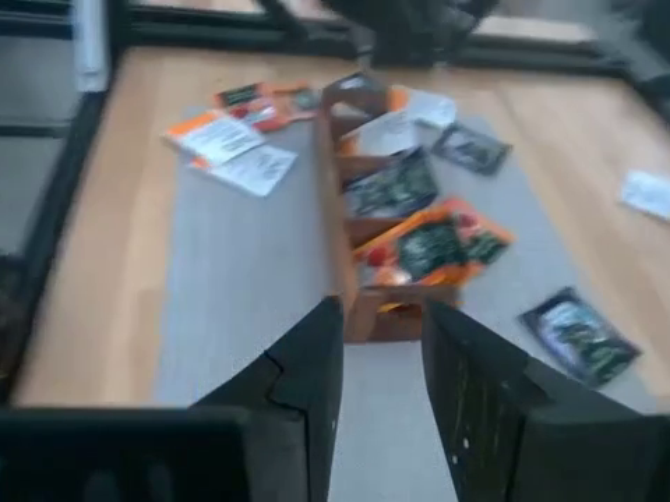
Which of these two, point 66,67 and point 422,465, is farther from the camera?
point 66,67

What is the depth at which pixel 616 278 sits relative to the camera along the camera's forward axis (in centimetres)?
41.9

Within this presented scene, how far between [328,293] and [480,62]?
46.8cm

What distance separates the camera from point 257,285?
357mm

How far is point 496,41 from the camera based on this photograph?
67.5 cm

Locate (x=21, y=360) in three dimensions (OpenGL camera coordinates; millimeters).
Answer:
(-206, -72, -298)

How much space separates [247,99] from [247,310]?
0.274 metres

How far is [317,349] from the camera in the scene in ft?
0.255

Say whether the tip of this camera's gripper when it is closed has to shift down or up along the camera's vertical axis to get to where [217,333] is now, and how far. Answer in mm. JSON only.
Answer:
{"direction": "down", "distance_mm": 41}

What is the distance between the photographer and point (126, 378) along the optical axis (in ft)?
0.977

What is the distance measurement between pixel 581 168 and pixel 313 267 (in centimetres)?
36.0

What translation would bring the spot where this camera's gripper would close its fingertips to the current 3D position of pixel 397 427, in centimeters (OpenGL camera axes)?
(2.9, -9.9, -19.1)

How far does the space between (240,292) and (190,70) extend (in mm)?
332

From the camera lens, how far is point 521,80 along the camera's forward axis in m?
0.647

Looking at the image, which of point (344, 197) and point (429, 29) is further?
point (344, 197)

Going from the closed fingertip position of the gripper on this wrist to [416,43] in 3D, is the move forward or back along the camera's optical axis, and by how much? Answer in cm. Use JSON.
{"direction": "forward", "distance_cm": 17.0}

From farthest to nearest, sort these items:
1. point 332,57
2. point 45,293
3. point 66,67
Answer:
1. point 66,67
2. point 332,57
3. point 45,293

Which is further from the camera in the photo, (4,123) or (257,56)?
(4,123)

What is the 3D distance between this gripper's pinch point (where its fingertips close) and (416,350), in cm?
24.2

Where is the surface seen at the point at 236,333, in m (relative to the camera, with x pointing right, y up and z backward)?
(-0.071, -0.060, -0.328)

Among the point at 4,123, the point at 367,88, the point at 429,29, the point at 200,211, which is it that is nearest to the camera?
the point at 429,29

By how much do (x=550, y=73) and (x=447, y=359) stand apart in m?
0.717

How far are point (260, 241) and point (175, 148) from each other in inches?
5.86

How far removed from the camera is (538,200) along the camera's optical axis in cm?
47.6

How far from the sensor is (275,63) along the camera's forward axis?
0.582m

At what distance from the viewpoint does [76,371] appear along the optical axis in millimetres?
296

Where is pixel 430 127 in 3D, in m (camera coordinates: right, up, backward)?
(0.113, 0.146, -0.532)
